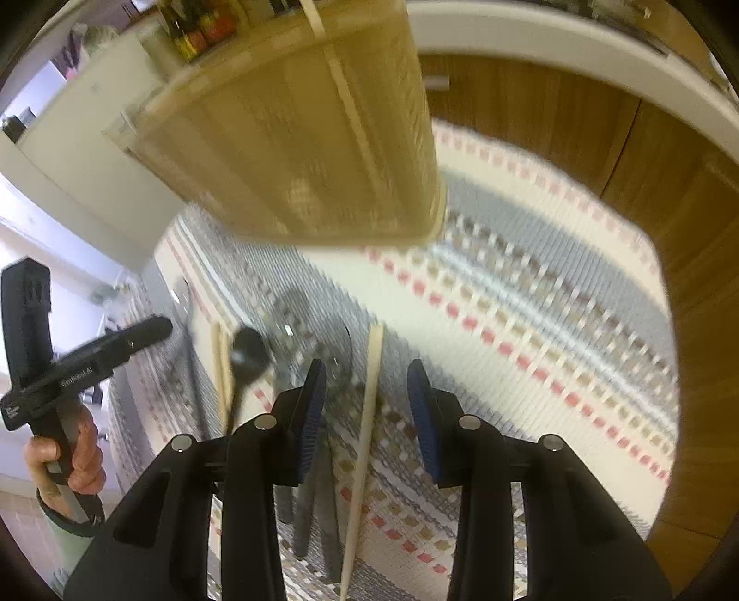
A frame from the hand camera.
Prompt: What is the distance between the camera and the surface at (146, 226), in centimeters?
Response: Depth: 59.7 cm.

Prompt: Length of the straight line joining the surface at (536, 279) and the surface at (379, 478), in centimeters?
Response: Just about 15.1 cm.

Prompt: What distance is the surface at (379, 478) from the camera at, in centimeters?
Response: Roughly 14.1 cm from the viewpoint.

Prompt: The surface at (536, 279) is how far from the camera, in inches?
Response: The camera is 6.0 in from the surface at (536, 279).

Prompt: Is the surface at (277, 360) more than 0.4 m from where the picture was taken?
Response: no

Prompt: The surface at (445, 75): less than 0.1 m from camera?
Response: no

